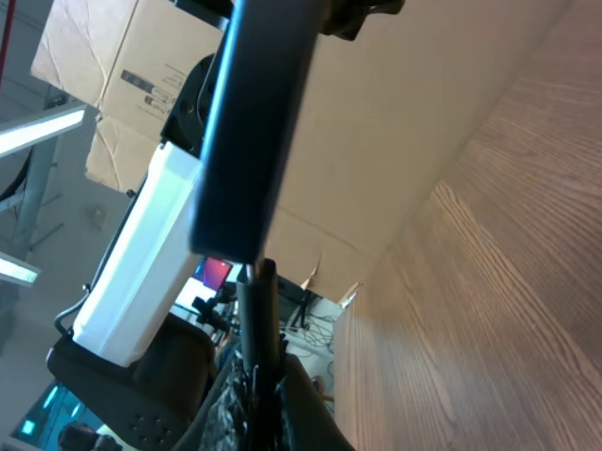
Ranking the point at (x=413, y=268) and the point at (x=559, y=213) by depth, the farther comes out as the point at (x=413, y=268).
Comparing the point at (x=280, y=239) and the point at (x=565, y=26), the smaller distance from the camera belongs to the point at (x=565, y=26).
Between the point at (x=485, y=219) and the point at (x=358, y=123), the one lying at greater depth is the point at (x=358, y=123).
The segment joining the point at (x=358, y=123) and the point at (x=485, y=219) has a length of 325 millimetres.
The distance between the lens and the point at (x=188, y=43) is 782 millimetres.
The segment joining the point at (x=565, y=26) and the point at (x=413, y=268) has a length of 460 millimetres.
